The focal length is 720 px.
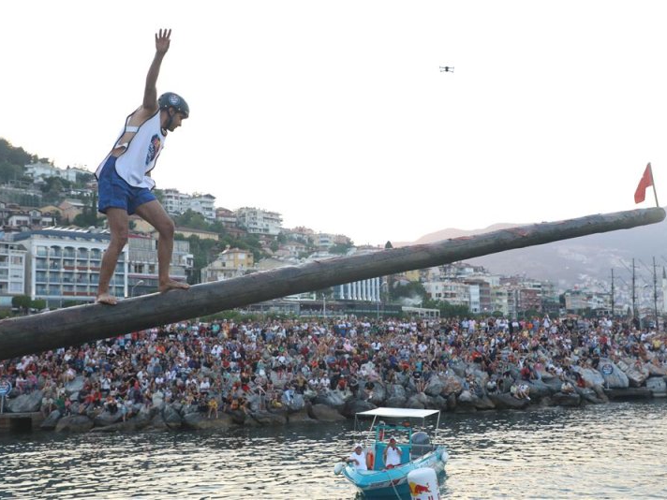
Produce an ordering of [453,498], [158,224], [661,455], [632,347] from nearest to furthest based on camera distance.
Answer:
[158,224] < [453,498] < [661,455] < [632,347]

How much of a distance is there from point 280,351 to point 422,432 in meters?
17.4

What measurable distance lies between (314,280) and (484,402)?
140 ft

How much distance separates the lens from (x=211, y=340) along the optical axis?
149 feet

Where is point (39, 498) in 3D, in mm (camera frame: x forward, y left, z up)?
(25103, 10083, -8544)

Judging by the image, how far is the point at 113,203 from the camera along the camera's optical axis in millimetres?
6187

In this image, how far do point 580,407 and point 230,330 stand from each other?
23560mm

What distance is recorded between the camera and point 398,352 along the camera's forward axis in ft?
159

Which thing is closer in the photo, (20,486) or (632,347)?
(20,486)

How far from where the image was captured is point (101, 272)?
643 cm

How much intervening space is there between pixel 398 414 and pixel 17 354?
26.8 metres

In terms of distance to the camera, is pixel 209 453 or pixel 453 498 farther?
pixel 209 453

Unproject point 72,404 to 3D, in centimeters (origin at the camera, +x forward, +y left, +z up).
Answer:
(4080, 1457, -861)

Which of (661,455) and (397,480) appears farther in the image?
(661,455)

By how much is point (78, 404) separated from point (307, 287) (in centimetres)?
3862

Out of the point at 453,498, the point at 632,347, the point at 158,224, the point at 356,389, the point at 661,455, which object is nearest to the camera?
the point at 158,224

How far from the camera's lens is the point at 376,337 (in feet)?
173

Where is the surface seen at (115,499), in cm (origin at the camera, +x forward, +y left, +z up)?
(2475, 739, -847)

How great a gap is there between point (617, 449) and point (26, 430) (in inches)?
1232

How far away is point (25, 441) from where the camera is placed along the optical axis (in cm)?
3729

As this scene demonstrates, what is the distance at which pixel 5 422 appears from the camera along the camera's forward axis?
1624 inches

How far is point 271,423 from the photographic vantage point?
40.8m

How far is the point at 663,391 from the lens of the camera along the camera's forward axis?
5276 cm
